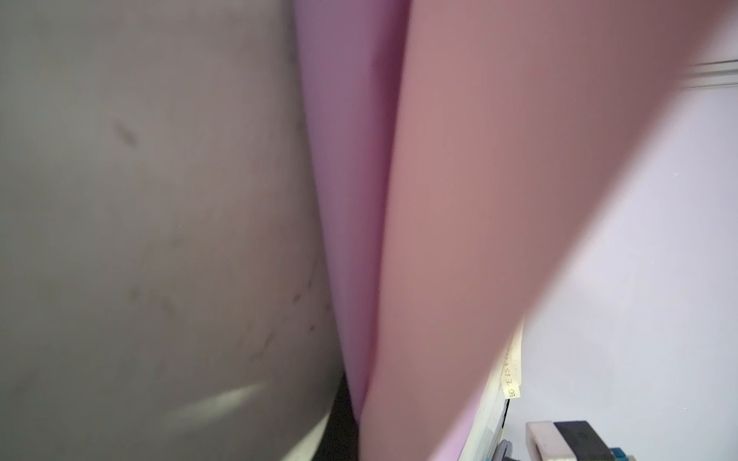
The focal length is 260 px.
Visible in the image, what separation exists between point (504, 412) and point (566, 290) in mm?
325

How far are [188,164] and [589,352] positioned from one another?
2.638 feet

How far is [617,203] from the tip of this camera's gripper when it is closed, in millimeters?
700

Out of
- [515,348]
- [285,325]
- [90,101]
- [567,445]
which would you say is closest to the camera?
[90,101]

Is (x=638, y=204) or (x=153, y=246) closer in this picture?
(x=153, y=246)

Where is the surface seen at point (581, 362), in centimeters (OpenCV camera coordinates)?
(49.6, 28.8, 58.8)

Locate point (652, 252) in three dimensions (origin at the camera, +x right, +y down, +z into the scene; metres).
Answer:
(0.573, 0.046, 0.512)

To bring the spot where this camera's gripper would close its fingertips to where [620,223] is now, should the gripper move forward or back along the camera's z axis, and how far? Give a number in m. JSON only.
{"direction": "forward", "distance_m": 0.444}

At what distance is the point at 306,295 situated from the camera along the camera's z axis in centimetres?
7.5

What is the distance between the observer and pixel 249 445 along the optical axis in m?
0.07

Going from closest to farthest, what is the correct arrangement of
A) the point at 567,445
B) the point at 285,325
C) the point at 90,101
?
the point at 90,101 → the point at 285,325 → the point at 567,445

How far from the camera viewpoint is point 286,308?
70 millimetres

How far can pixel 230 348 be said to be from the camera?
60mm

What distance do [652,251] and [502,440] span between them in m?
0.53

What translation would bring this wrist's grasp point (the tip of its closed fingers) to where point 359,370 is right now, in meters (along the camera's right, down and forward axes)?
(0.000, -0.013, -0.020)

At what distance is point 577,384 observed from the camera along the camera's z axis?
0.59 meters

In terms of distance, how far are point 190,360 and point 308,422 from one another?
50mm

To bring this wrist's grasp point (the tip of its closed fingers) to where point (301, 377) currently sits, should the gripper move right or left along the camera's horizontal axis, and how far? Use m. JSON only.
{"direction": "left", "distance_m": 0.018}

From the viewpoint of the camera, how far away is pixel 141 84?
4.0cm

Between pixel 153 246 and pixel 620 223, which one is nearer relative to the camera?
pixel 153 246

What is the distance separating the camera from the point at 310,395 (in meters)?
0.08

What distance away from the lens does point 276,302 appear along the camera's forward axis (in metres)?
0.07

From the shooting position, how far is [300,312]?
74 mm

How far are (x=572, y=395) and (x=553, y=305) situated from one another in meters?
0.20

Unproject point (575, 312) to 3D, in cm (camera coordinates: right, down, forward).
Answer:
(48.5, 18.1, 58.9)
